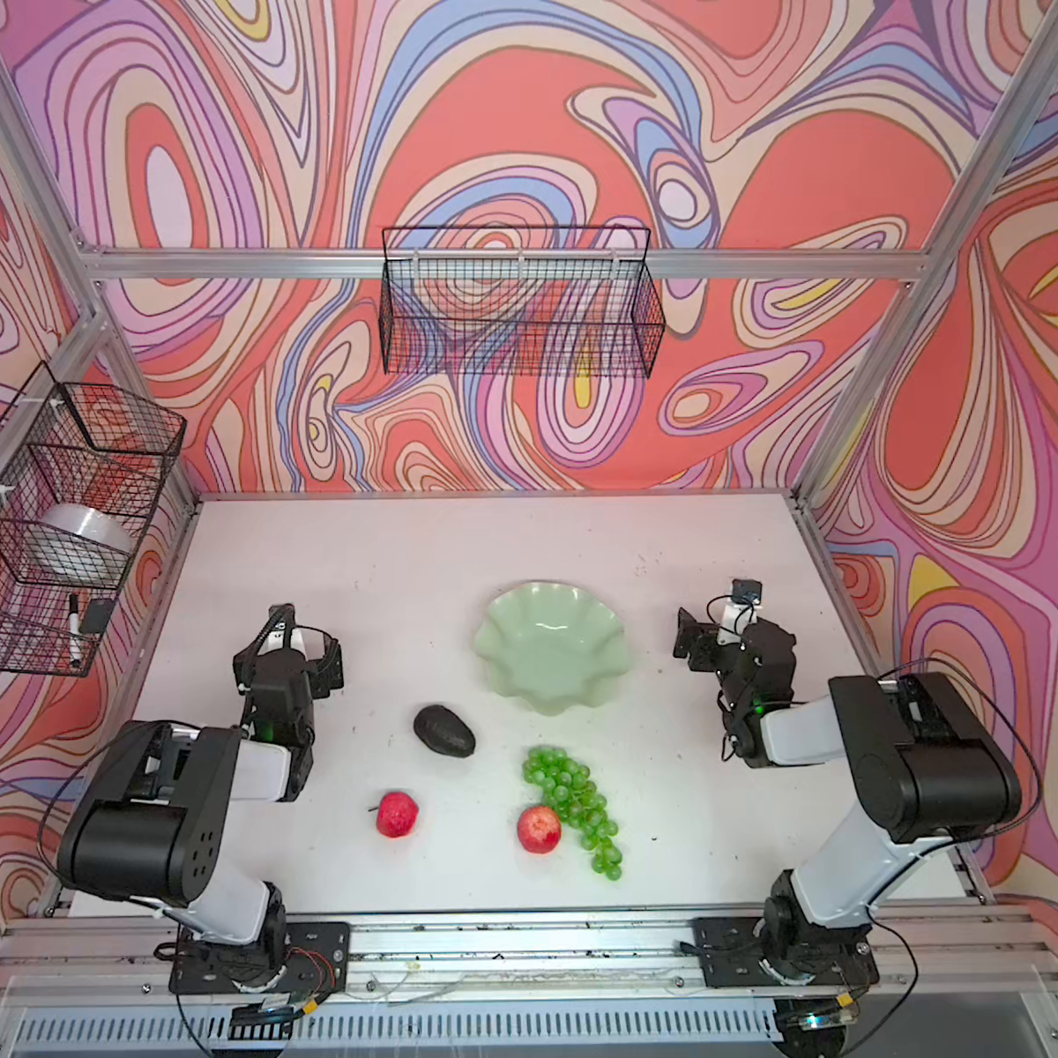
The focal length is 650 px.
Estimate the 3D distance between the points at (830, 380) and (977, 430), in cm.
28.7
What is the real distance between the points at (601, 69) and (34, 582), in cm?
91.4
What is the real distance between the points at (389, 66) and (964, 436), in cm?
88.7
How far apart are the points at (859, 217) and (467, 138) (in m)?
0.552
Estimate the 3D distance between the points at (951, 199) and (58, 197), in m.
1.184
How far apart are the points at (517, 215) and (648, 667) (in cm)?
68.8
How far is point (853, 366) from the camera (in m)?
1.081
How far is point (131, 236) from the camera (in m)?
0.895
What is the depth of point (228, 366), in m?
1.065
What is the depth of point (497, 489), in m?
1.273
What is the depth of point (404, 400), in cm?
112.3
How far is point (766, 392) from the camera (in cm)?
112.4
